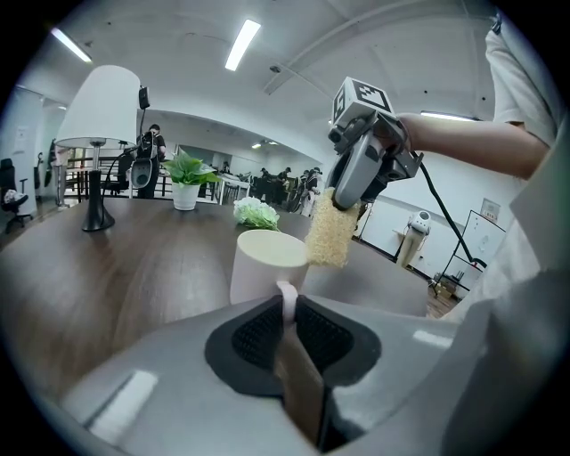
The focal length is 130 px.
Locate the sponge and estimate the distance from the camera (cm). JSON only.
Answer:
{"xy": [331, 232], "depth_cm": 13.8}

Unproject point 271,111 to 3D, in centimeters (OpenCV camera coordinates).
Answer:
(-39.1, -306.2, 280.8)

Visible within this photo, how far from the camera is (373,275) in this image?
0.331 meters

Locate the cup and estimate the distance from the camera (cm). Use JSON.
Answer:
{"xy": [266, 267], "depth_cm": 11.6}

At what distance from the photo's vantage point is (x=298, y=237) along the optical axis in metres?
0.470

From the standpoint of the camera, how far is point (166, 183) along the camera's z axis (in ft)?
8.197

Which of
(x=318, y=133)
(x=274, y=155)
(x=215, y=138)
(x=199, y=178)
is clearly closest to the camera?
(x=199, y=178)

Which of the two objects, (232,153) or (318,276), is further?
(232,153)

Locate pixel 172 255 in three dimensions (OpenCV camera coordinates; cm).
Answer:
(-20.5, 4.5, 19.8)

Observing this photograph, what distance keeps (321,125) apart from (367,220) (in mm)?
3263

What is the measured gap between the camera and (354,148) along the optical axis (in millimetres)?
140

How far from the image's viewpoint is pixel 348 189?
0.442 feet

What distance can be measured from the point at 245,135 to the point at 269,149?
922 millimetres

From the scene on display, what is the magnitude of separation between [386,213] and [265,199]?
126.08 inches

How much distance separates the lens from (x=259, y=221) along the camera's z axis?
1.349ft

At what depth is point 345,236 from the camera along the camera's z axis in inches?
5.60

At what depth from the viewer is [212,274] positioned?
192 millimetres

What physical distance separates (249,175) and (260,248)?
3801mm

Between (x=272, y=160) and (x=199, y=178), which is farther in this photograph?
(x=272, y=160)
